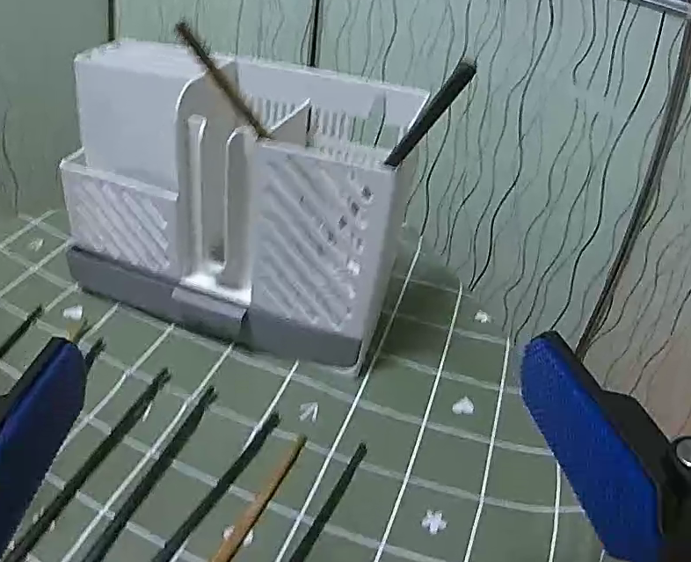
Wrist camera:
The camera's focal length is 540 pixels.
Question: Locate a brown chopstick and estimate the distance from the camera (cm).
Answer: (222, 83), 26 cm

Question: Point to the green checked mat, then give the depth in cm.
Answer: (438, 478), 32 cm

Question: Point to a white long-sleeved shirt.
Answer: I'd need a view that shows the white long-sleeved shirt, and this one doesn't.

Question: In this picture, how far from the camera is point (88, 517)? No need to be exact. Reply in plain English.
Answer: The distance between the lens and point (88, 517) is 26 cm.

Question: Looking at this photo, what's the depth of point (577, 154)? No need to be exact. Reply in plain English.
Answer: Point (577, 154) sits 55 cm from the camera.

Question: Any white utensil holder in view? Reply YES or NO.
Answer: YES

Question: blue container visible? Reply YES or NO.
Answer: NO

